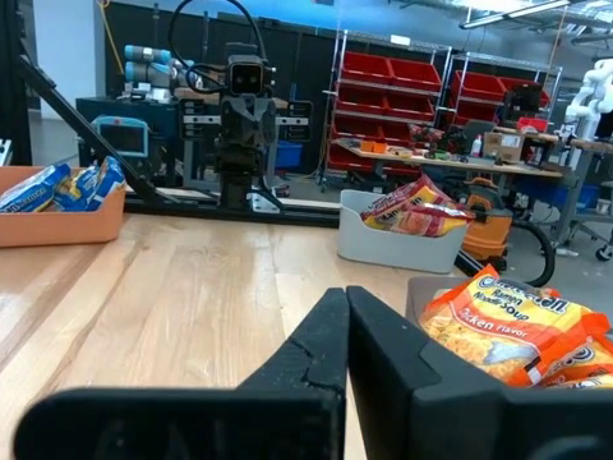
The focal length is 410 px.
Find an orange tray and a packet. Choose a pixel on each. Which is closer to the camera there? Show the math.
Orange tray: at (21, 229), depth ≈ 51.5 cm
Packet: at (517, 331), depth ≈ 31.4 cm
Depths: 31.4 < 51.5
Closer: packet
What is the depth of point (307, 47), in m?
4.60
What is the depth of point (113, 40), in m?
4.46
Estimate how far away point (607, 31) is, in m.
5.04
